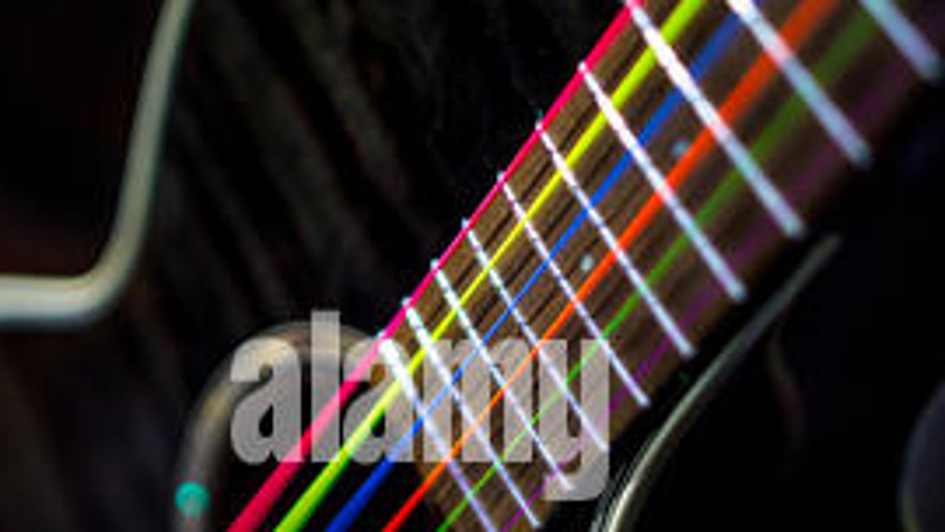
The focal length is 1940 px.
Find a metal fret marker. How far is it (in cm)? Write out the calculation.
Position in the image: (719, 127)
Edges: (628, 5), (799, 236)
Apparent span = sqrt((799 - 628)^2 + (236 - 5)^2) = 287 px
Real span ≈ 5.2 cm
Distance from the camera = focal length * real span / apparent span = 1940 * 5.2 / 287 = 35.1 cm
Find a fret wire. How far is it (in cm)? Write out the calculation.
Position in the image: (663, 187)
Edges: (582, 61), (740, 299)
Apparent span = sqrt((740 - 582)^2 + (299 - 61)^2) = 286 px
Real span ≈ 5.4 cm
Distance from the camera = focal length * real span / apparent span = 1940 * 5.4 / 286 = 36.6 cm
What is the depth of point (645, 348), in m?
0.379
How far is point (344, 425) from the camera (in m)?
0.461
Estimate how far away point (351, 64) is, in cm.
46.2
